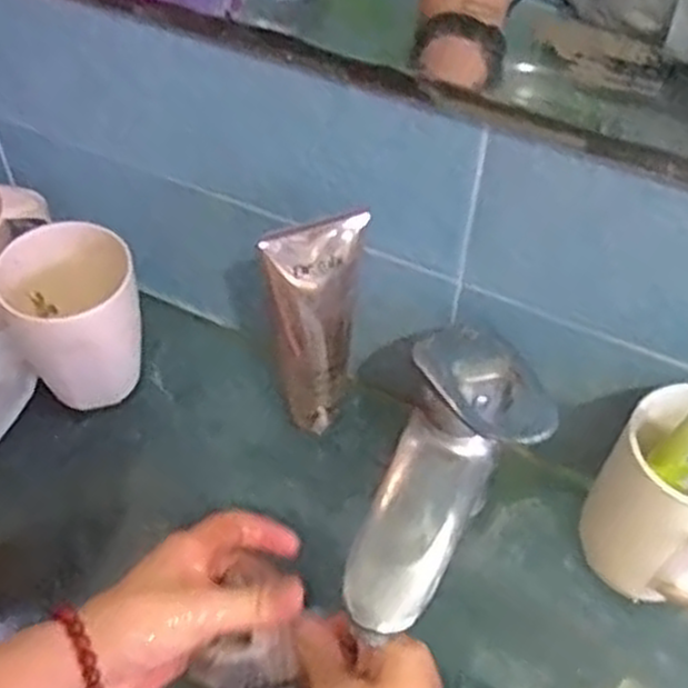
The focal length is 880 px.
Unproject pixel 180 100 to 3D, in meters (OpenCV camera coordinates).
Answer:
(-0.091, -0.135, 0.488)

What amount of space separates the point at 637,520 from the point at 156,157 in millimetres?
345

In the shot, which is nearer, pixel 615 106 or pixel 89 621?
pixel 615 106

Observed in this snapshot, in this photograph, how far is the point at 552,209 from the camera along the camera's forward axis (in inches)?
16.61

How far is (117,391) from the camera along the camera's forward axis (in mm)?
566

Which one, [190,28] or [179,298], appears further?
[179,298]

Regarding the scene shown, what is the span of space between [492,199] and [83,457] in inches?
11.99

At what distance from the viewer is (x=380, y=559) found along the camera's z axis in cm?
41.8

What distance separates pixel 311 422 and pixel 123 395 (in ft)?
0.412

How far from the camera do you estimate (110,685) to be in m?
0.423

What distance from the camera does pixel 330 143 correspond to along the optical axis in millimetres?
452

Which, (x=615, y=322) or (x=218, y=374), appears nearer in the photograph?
(x=615, y=322)

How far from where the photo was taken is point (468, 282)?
47.8cm

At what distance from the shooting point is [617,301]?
1.455 ft

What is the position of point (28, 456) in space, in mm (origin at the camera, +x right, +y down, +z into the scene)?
(-199, 71, 549)

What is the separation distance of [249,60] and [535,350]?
8.53 inches

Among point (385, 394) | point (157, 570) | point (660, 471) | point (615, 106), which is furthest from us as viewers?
point (385, 394)

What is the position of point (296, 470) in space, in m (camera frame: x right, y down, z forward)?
(-0.031, 0.083, 0.570)

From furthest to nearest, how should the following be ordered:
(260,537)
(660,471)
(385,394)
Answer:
(385,394) → (260,537) → (660,471)

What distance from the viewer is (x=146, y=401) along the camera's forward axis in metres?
0.576

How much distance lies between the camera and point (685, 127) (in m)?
0.352

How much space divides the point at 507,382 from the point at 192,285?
0.252m

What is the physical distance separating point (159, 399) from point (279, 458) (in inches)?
3.49
